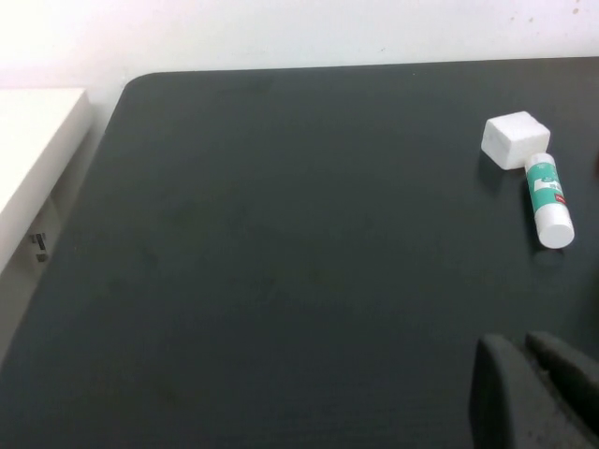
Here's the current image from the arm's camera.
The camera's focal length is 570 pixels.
From this vantage point, how far off is the glue stick seen at <548, 199>? Report lengths in inches. Reply in plain English. Answer: The estimated depth of the glue stick seen at <548, 199> from the camera is 14.7 in.
From the camera, how far is the white cube seen at <514, 138>? Report lengths in inches. Reply in plain English. Answer: The distance from the camera to the white cube seen at <514, 138> is 16.5 in.
what is distance between the white cube seen at <514, 138> and the glue stick seen at <548, 199>
Report lengths in inches. Reply in plain English. Answer: Straight-line distance, the white cube seen at <514, 138> to the glue stick seen at <548, 199>: 2.5 in.
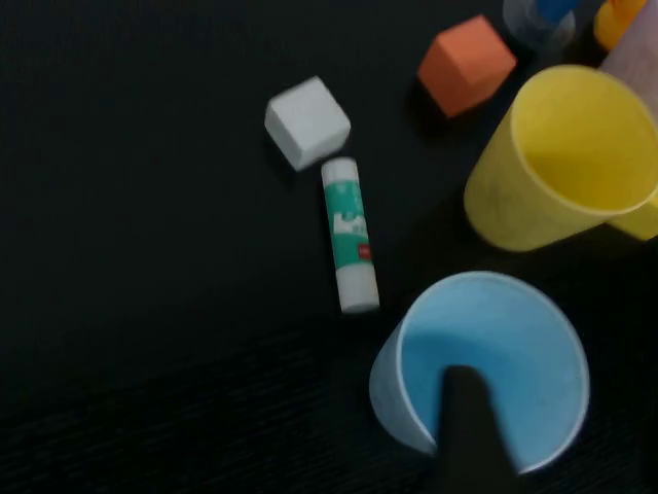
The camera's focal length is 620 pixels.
From this vantage point, how far off is the blue cup seen at <514, 355>? Report lengths in inches. Reply in plain English. Answer: The estimated depth of the blue cup seen at <514, 355> from the camera is 11.5 in.
From the camera, how far is the yellow cup seen at <560, 154>? Report lengths in inches. Reply in plain English. Answer: The distance from the camera to the yellow cup seen at <560, 154> is 13.7 in.
what is distance between the yellow cup seen at <560, 154> and the blue cup seen at <514, 355>
Report lengths in inches. Reply in plain English. Answer: Straight-line distance, the yellow cup seen at <560, 154> to the blue cup seen at <514, 355>: 4.9 in.
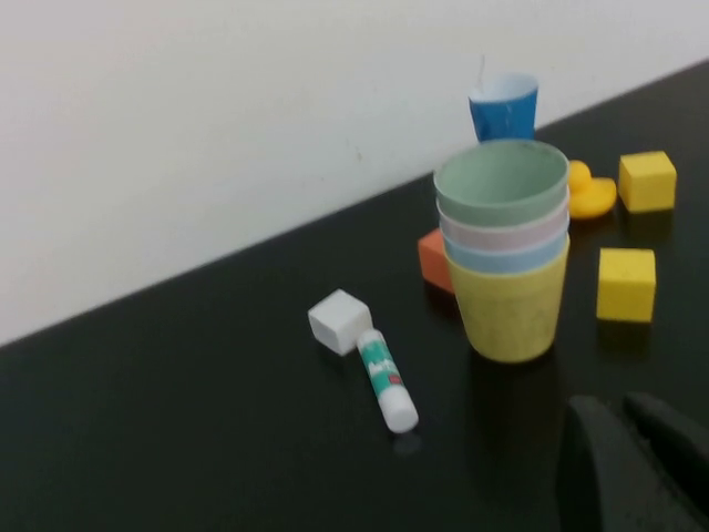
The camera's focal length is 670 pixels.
From this vantage point, how far off is the orange block seen at <434, 257>? Report lengths in inches. Reply in plain English. Answer: The estimated depth of the orange block seen at <434, 257> from the camera is 20.5 in.
From the camera, how far is the spot at <581, 150>? Report lengths in inches. Reply in plain English. Answer: The distance from the camera to the spot at <581, 150> is 27.2 in.
what is distance between the orange block seen at <434, 257> and the spot at <398, 38>
Report lengths in inches. Reply in plain English. Answer: Straight-line distance, the orange block seen at <434, 257> to the spot at <398, 38>: 9.3 in.
